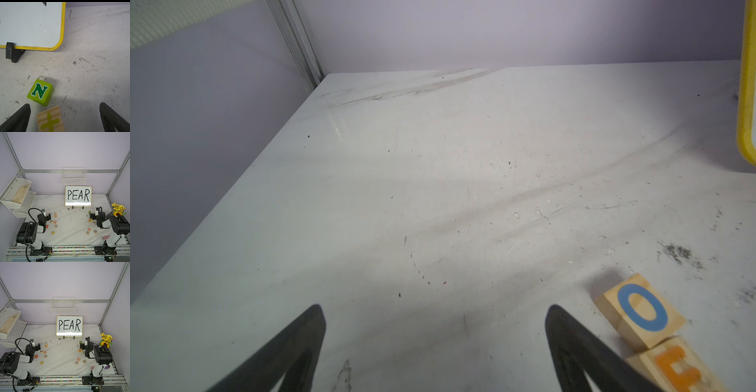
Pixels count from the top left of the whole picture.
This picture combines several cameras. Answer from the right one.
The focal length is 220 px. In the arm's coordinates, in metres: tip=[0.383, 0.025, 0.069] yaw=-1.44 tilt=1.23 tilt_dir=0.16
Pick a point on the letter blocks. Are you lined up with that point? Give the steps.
Letter blocks: at (679, 368)
Going straight down, the gripper lands at: (445, 346)
Offset right in the image: about 0.118 m
Offset up in the image: about -0.013 m
Image right, in the arm's axes = (cos(yaw), sin(yaw)) = (cos(-1.44), sin(-1.44)) = (0.130, -0.991)
Image up, in the arm's axes = (-sin(yaw), cos(yaw)) = (0.991, 0.130)
Move = offset right * image right + offset up * image up = 0.118 * (0.130, -0.991) + (-0.013) * (0.991, 0.130) = (0.002, -0.119) m
Target = tip + move = (0.383, 0.025) + (0.002, -0.119) = (0.385, -0.094) m
Length of the move = sqrt(0.002^2 + (-0.119)^2) = 0.119 m
Lined up (within 0.02 m)? 0.119 >= 0.02, so no
